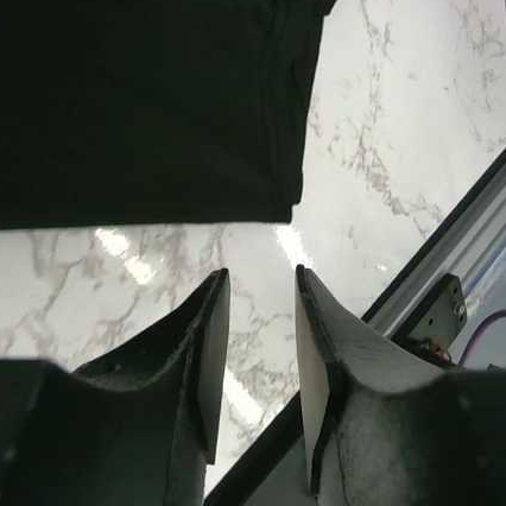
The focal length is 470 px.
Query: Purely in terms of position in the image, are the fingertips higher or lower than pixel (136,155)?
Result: Lower.
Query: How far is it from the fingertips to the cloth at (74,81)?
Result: 11.0 centimeters.
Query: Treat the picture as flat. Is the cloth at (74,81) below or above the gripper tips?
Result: Above.
